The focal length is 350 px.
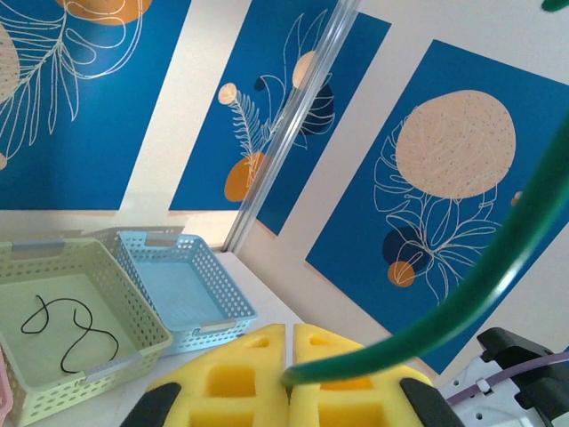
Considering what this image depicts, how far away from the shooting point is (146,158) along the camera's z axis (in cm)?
72.0

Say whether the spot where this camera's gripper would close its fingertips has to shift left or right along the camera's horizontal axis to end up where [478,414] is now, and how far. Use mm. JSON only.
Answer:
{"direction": "right", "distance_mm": 172}

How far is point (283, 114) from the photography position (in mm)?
950

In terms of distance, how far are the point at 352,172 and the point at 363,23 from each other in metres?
0.369

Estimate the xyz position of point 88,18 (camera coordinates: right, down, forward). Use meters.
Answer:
(-0.291, -0.289, 0.513)

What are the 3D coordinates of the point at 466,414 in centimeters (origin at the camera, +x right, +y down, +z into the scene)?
(16.5, 18.3, 31.4)

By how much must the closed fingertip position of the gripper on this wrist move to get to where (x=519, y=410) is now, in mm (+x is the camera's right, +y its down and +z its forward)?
(197, 132, 199)

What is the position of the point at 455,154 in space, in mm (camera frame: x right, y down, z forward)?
(366, -126, 746)

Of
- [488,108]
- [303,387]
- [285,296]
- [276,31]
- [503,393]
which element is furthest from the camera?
[285,296]

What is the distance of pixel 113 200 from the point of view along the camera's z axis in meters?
0.719

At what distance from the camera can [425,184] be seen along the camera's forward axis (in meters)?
0.781

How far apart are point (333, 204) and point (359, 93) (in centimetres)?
28.4

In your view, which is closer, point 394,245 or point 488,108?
point 488,108

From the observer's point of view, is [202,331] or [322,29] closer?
[202,331]

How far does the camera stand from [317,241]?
0.940 meters

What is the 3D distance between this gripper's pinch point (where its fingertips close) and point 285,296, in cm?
92.7

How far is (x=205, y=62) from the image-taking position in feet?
2.276

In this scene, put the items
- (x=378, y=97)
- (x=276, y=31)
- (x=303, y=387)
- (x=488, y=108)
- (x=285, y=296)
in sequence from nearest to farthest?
(x=303, y=387), (x=488, y=108), (x=276, y=31), (x=378, y=97), (x=285, y=296)

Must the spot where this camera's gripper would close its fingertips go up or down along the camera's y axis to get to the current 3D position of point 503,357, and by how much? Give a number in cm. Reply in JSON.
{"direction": "down", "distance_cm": 10.2}

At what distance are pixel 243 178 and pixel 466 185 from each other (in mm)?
559

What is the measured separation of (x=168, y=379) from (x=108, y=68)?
2.076 ft

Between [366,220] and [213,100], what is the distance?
454 mm

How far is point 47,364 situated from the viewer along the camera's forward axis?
51.6 cm

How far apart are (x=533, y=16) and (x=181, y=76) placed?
27.10 inches

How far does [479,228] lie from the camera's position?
2.359ft

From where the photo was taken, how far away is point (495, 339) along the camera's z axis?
13.31 inches

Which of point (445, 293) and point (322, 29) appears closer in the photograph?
point (445, 293)
